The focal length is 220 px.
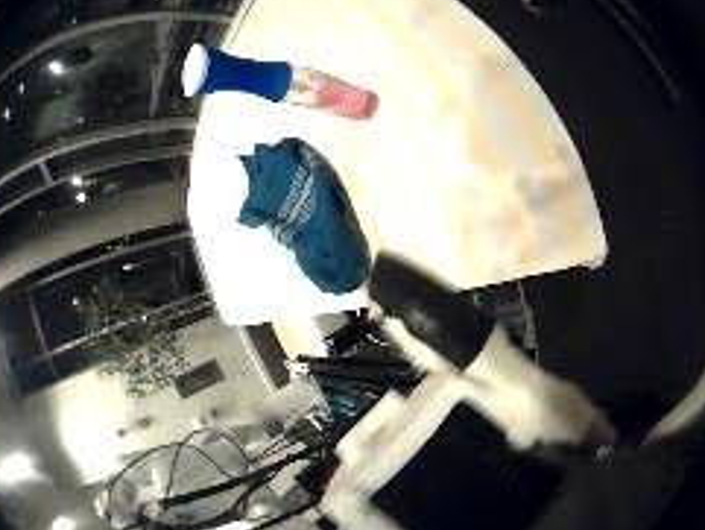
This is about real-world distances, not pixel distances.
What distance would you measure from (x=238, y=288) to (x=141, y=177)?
284.7 cm

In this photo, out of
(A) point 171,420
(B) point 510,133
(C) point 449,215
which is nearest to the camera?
(B) point 510,133

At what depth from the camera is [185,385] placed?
2.247m

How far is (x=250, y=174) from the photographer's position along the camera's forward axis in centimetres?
51.9

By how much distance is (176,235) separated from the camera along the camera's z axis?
102.19 inches

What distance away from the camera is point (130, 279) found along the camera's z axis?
221.5 centimetres

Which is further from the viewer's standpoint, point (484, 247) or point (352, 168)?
point (352, 168)

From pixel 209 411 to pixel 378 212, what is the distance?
3.525 metres

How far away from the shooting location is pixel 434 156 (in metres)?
0.268

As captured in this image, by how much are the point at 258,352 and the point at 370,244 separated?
344.1 cm

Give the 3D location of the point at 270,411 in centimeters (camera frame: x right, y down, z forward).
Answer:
(-18.4, 33.9, 43.1)

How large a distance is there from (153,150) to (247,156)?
7.872ft

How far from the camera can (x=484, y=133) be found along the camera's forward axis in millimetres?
219

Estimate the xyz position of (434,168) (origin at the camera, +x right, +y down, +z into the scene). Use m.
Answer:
(0.109, -0.126, 0.273)

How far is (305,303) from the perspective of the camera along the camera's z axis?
0.552 metres

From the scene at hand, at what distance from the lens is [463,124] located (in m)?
0.231

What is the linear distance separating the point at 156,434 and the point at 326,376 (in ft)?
11.109

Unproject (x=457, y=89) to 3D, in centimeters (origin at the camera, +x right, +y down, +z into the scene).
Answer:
(13.5, -21.7, 21.8)

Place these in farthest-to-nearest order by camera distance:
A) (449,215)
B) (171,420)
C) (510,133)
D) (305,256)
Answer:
(171,420)
(305,256)
(449,215)
(510,133)

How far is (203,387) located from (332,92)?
11.559 feet

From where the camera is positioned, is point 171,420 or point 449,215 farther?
point 171,420

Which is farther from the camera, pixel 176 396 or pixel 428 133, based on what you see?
pixel 176 396

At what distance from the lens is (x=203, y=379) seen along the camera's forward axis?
244.1cm
